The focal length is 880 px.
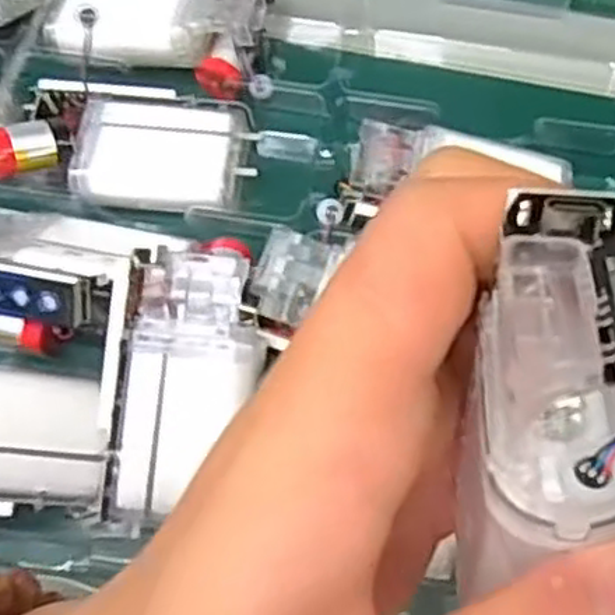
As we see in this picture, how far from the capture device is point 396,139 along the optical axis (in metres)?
0.307

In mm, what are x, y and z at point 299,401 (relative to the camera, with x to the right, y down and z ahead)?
(0, 13, 127)

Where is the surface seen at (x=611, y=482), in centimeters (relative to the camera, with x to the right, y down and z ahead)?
(4.1, 2.4, 11.5)

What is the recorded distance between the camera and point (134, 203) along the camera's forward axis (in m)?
0.324

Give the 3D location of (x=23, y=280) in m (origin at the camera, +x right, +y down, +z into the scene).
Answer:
(-0.085, -0.009, 0.290)

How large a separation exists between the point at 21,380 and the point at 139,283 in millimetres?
54

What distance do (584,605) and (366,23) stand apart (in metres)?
0.287

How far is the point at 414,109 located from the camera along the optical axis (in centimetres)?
32.1

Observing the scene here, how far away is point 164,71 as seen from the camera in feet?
1.133

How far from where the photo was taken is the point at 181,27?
33.1cm

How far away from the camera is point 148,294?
0.270 m

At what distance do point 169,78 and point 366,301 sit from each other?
0.794ft

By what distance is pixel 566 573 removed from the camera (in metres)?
0.111

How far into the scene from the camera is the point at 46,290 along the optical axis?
0.948 feet

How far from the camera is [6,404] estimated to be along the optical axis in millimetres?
288
